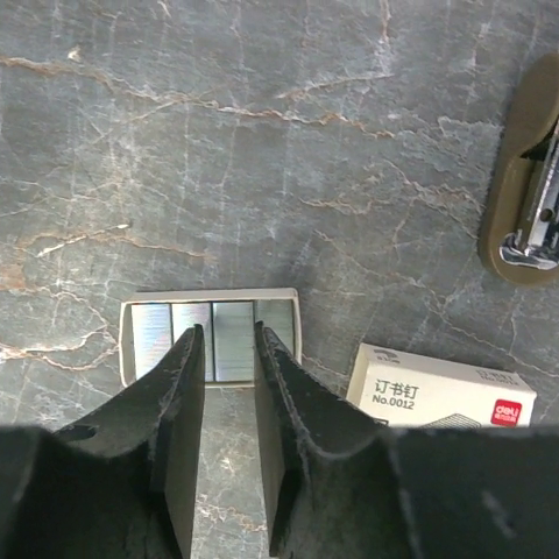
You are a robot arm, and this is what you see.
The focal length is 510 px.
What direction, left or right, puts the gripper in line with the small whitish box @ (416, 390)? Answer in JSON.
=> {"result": "right"}
